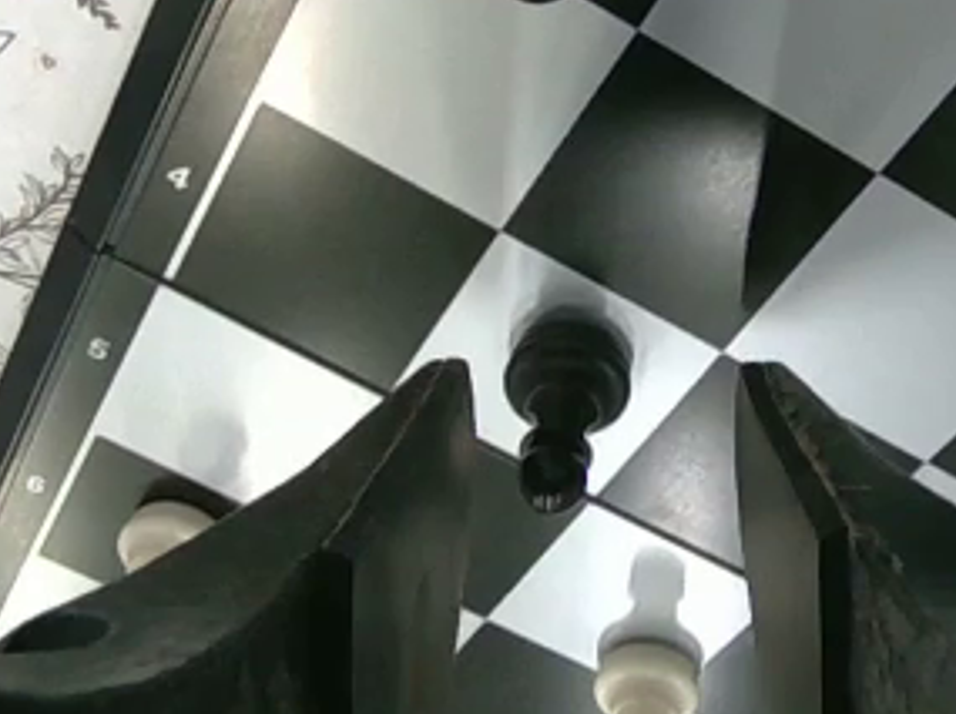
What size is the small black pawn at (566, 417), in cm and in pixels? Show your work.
True size ≈ 2.4 cm
Edges: (566, 313), (566, 511)
Size in the image = 511 - 313 = 198 px
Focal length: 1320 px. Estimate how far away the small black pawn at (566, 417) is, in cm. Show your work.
Distance = focal length * true size / size in the image = 1320 * 2.4 / 198 = 16.0 cm
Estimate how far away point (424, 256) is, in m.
0.161
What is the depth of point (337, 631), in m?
0.082
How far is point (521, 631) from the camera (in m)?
0.199
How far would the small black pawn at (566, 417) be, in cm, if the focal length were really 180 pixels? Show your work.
Distance = focal length * true size / size in the image = 180 * 2.4 / 198 = 2.2 cm
